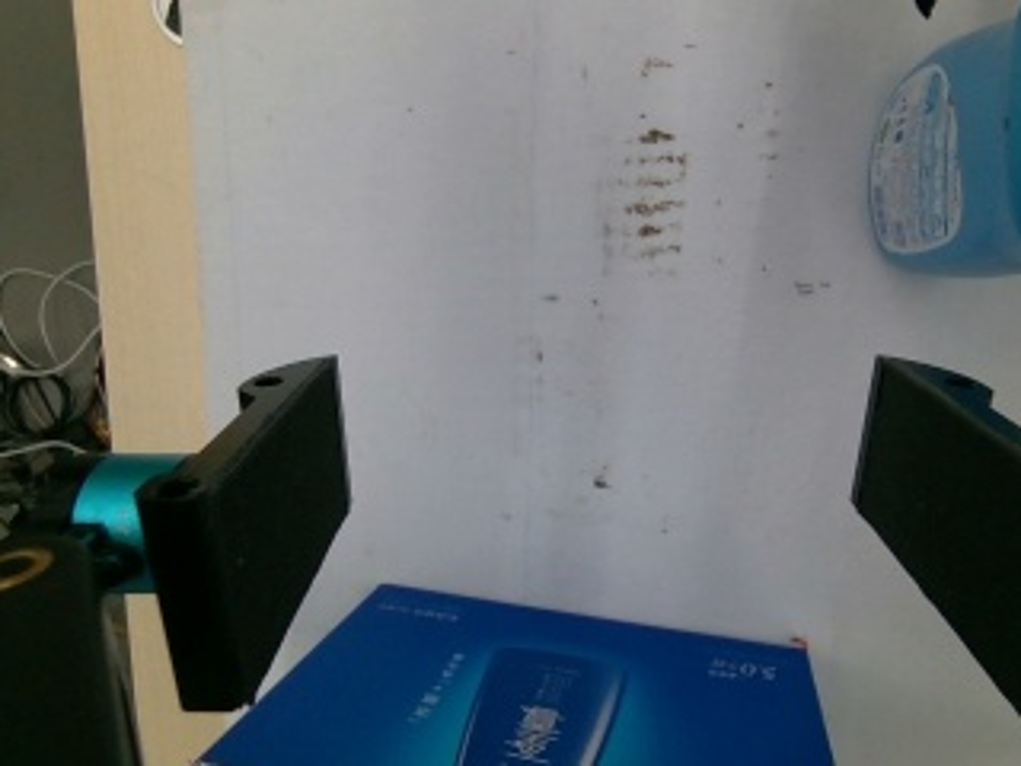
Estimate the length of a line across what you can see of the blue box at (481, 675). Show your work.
Actual size ≈ 25.3 cm
Opposite edges: (288, 675), (808, 675)
Size in the image = 808 − 288 = 520 px
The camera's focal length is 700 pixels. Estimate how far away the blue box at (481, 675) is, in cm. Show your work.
Distance = focal length × actual size ÷ size in the image = 700 × 25.3 ÷ 520 = 34.1 cm
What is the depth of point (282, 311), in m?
0.402
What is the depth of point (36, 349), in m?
1.286
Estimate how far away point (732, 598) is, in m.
0.372
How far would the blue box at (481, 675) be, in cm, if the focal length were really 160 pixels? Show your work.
Distance = focal length × actual size ÷ size in the image = 160 × 25.3 ÷ 520 = 7.8 cm
